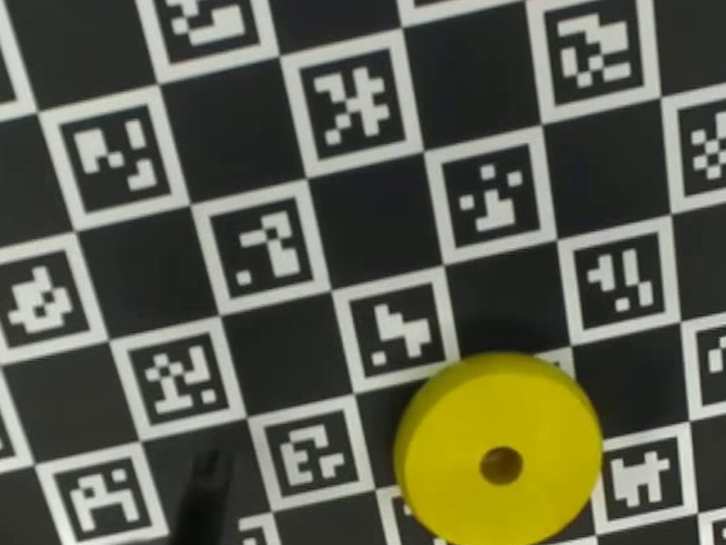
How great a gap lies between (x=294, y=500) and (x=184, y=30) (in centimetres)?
8.6

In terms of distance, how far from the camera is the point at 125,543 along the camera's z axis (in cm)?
17.3

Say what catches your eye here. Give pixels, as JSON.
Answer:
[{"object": "round yellow ring", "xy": [467, 445]}]

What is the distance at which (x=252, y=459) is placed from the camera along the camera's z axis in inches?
6.74

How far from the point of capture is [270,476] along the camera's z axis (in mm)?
173

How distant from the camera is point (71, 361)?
163 millimetres

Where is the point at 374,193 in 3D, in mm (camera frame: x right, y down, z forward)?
(2, -13, 161)

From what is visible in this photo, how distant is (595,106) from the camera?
161 mm

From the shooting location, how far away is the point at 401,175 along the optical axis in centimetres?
16.1

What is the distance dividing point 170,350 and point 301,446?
0.030m

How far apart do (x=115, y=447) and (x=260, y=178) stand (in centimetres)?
5.6

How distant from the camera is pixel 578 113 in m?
0.161

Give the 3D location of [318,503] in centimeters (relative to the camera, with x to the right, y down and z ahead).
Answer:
(-0.9, 4.4, 17.5)

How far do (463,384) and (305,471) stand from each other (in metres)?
0.035

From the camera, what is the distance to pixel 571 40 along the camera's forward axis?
0.517ft
